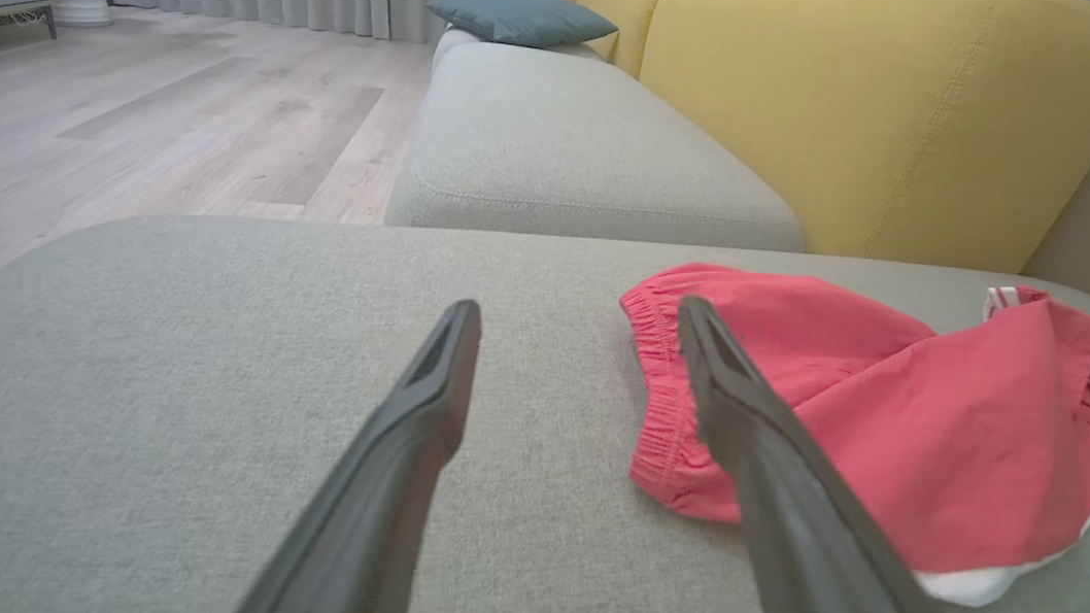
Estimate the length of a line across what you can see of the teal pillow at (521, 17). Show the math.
True size ≈ 57.2 cm
Edge pixels: (438, 15), (606, 20)
Apparent size = √((606 - 438)² + (20 - 15)²) = 168 px
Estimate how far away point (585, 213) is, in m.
0.618
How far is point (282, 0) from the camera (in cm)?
315.8
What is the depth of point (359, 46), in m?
2.974
